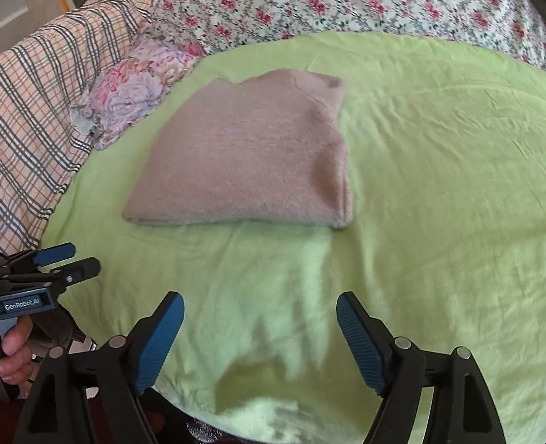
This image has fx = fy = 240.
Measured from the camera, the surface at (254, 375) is 13.1 centimeters away.
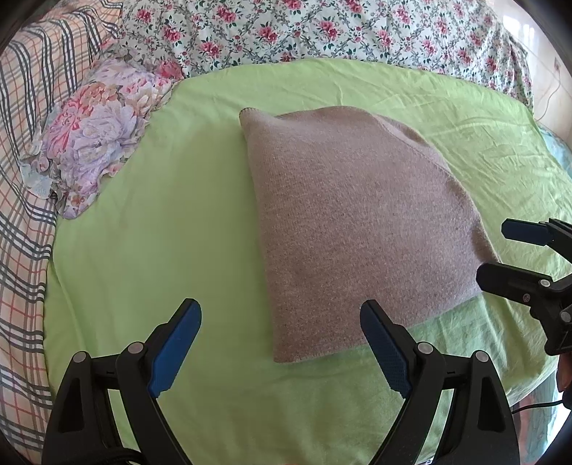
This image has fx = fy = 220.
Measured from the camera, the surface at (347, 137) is 22.8 centimeters away.
